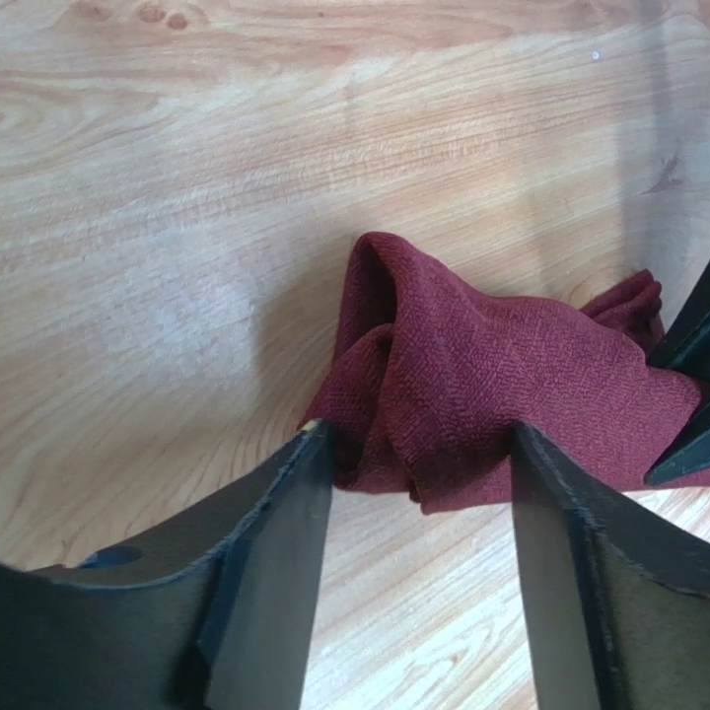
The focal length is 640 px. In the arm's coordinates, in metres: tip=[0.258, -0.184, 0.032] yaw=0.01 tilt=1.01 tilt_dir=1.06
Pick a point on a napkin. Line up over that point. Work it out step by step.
Napkin: at (482, 371)
Going straight down, the gripper lands at: (421, 442)
Offset right in the picture ≈ 0.010 m
Offset up in the picture ≈ 0.017 m
Picture right, in the arm's axes = (cos(yaw), sin(yaw)) = (cos(0.01), sin(0.01)) = (1.000, 0.010)
Picture up, in the arm's axes = (-sin(yaw), cos(yaw)) = (-0.010, 1.000)
Move = offset right · picture right + offset up · picture up = 0.010 · (1.000, 0.010) + 0.017 · (-0.010, 1.000) = (0.010, 0.017) m
Target = tip + move = (0.258, -0.184) + (0.010, 0.017) = (0.268, -0.167) m
Distance to move = √(0.010² + 0.017²) = 0.01972 m
Lined up before the move (within 0.02 m)? 0.01972 < 0.02, so yes
